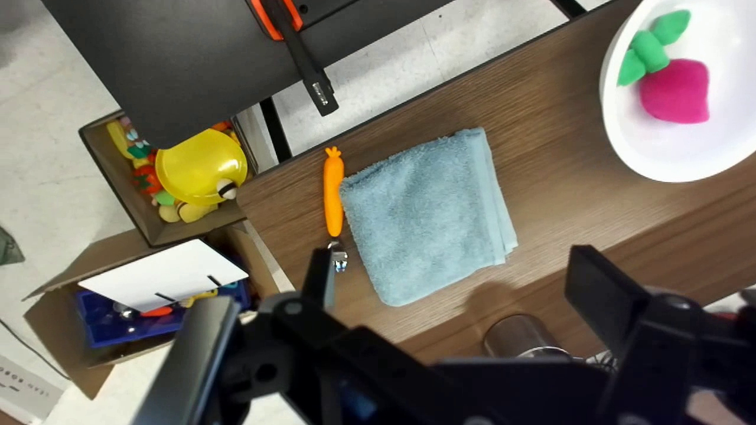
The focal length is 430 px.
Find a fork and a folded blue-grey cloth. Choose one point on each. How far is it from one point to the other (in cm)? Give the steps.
Fork: pixel (333, 195), depth ≈ 43.8 cm
Folded blue-grey cloth: pixel (424, 219), depth ≈ 45.4 cm
Difference across the image ≈ 9.7 cm
Depth difference = 45.4 − 43.8 = 1.6 cm
Total distance = √(difference across the image² + depth difference²) = √(9.7² + 1.6²) = 9.8 cm
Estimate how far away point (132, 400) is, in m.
1.45
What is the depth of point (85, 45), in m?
0.35
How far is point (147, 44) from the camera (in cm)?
35.5
